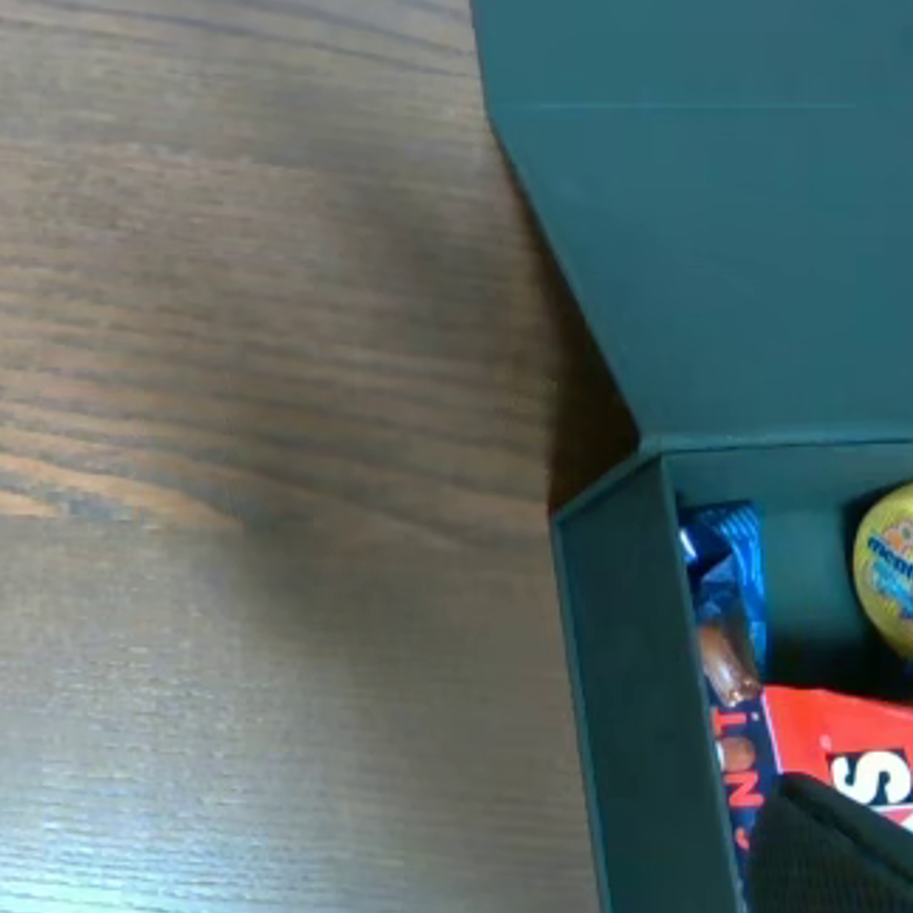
Operator: Distance between end-effector fingertips and the lid? Answer in centimeters.
Robot: 27.8
